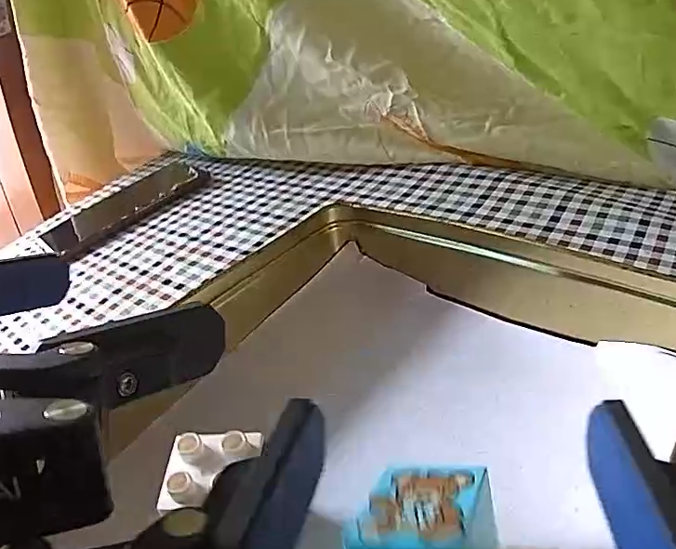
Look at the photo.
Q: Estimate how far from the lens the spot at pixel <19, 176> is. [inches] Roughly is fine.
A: approximately 27 in
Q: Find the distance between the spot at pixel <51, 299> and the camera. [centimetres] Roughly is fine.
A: approximately 19 cm
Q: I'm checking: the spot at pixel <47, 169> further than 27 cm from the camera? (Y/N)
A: Y
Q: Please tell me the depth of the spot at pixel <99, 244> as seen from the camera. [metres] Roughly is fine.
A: approximately 0.43 m
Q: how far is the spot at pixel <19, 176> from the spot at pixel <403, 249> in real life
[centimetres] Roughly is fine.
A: approximately 64 cm
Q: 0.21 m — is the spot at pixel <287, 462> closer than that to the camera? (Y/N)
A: Y
